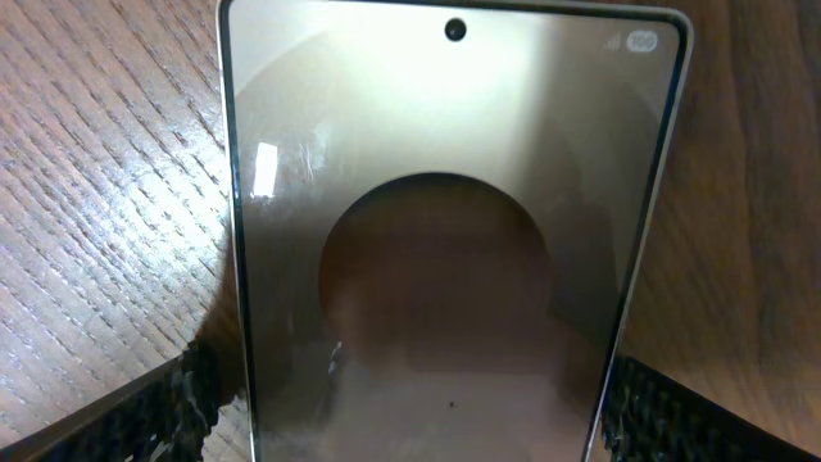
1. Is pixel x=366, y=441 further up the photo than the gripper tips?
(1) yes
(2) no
2
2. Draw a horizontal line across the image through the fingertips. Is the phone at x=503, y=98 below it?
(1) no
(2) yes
1
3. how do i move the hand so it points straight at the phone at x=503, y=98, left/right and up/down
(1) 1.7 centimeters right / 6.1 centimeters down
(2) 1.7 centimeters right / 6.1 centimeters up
2
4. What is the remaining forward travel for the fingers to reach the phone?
0.6 centimeters.
